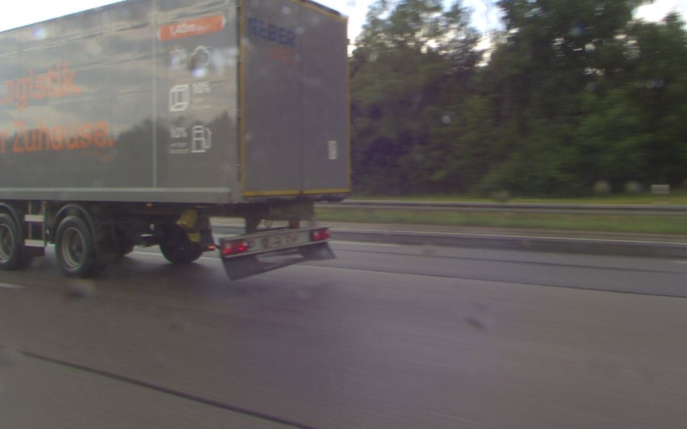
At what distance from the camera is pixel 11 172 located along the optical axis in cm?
993

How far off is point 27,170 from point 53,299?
310cm

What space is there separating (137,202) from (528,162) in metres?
24.3

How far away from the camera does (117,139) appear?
881cm

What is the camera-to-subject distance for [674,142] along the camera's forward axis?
2848 cm

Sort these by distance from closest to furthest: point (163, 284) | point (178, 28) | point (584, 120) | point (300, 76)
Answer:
point (300, 76) < point (178, 28) < point (163, 284) < point (584, 120)

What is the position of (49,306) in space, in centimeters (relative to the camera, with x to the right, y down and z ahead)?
(-353, 106, 741)

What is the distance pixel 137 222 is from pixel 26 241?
125 inches

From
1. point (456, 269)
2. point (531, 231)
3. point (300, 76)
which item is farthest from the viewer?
point (531, 231)

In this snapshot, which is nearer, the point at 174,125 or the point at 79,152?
the point at 174,125

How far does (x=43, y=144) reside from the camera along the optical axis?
32.0ft

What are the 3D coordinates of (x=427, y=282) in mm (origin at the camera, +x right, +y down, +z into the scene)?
(1255, 969, 8844)

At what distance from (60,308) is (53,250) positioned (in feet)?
9.35

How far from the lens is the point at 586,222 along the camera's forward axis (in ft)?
61.3

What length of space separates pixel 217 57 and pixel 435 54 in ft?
96.4

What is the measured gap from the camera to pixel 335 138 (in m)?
7.56

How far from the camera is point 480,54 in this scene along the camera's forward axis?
34.6m

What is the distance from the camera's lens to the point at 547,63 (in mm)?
31900

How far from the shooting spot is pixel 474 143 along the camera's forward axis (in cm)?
3092

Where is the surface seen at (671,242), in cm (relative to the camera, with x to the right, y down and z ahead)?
(820, 67, 1459)

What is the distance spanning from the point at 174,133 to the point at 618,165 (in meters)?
24.2

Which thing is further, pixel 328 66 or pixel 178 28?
pixel 178 28

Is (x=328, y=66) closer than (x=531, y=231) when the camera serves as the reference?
Yes
